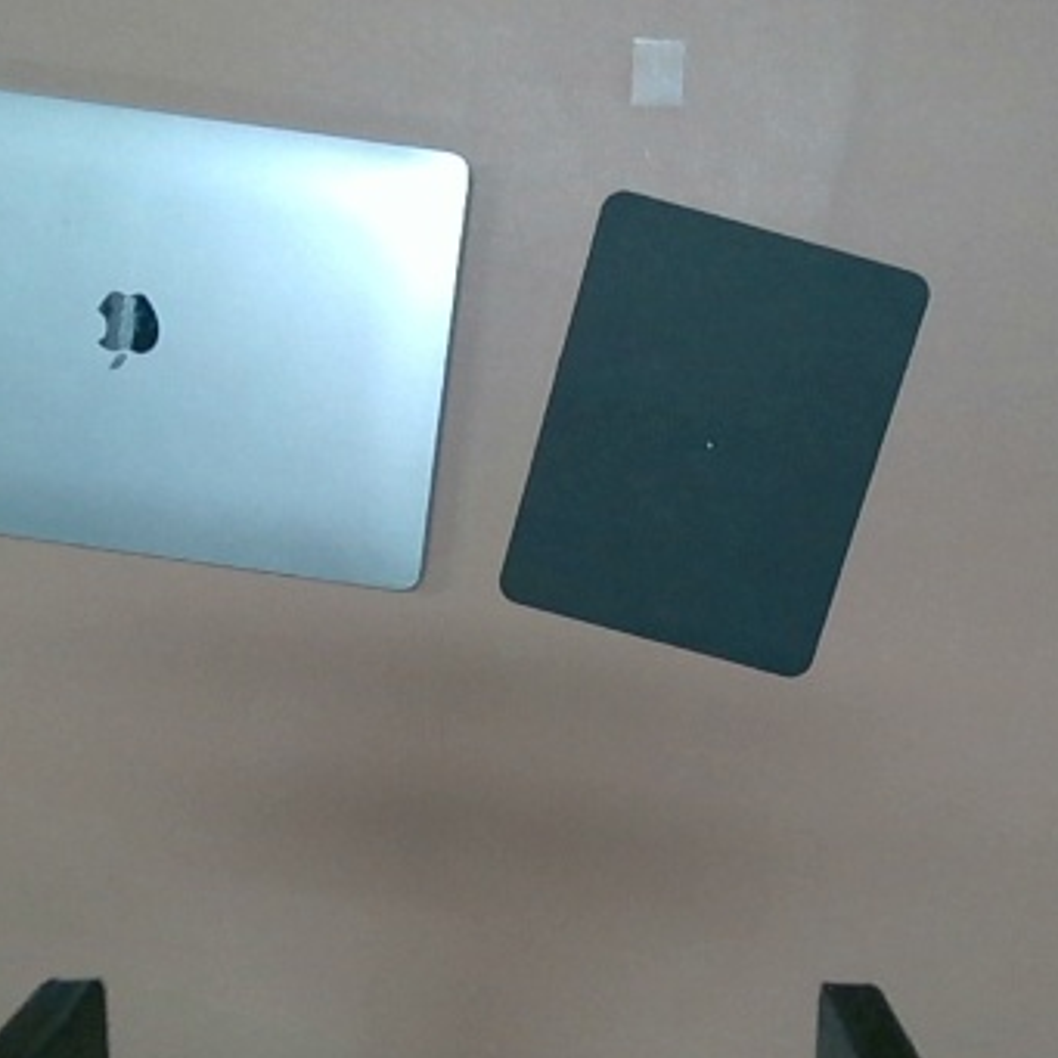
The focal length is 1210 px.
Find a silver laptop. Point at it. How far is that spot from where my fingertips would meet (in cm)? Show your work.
Where the fingertips would meet: at (464, 1011), depth: about 16.4 cm
Silver laptop: at (119, 327), depth: about 57.8 cm
Forward = object depth - fingertip depth = 57.8 - 16.4 = 41.4 cm
Right of the fingertips: about -19.2 cm
Down from the fingertips: about -17.3 cm
Total distance = sqrt(forward^2 + right^2 + down^2) = sqrt(41.4^2 + (-19.2)^2 + (-17.3)^2) = 48.8 cm
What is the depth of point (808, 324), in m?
0.581
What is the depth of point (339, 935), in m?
0.639
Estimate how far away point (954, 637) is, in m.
0.605
